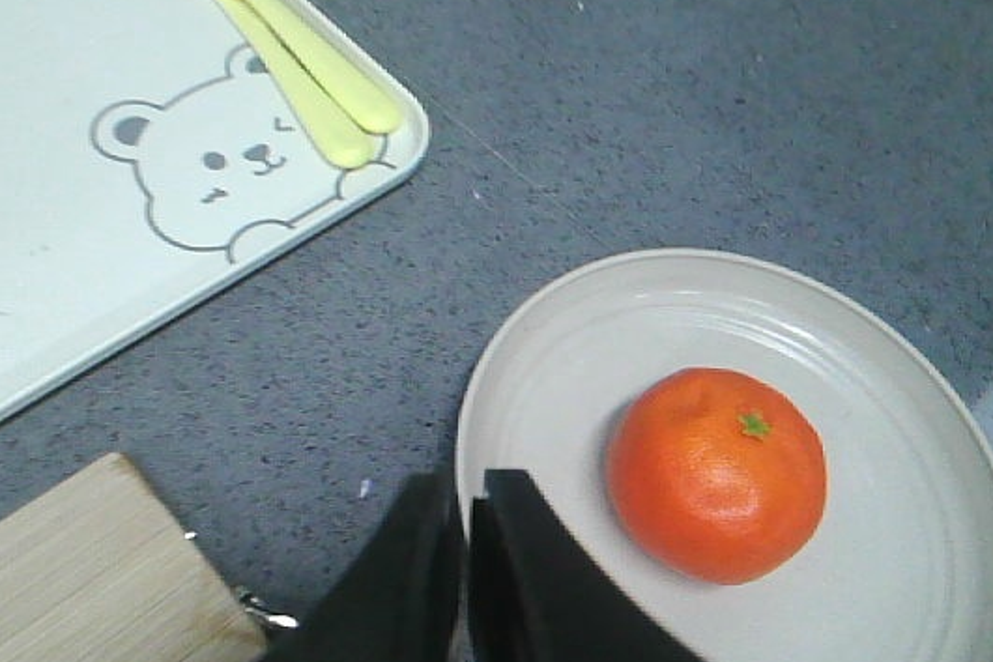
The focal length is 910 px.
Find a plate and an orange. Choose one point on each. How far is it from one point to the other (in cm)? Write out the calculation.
Plate: at (881, 636), depth ~ 32.0 cm
Orange: at (715, 462), depth ~ 28.6 cm
Gap across the image ~ 9.3 cm
Depth gap = 32.0 - 28.6 = 3.4 cm
Straight-line distance = sqrt(gap across the image**2 + depth gap**2) = sqrt(9.3**2 + 3.4**2) = 9.9 cm
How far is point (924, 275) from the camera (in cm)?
41.6
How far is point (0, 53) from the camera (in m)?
0.417
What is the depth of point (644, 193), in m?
0.425
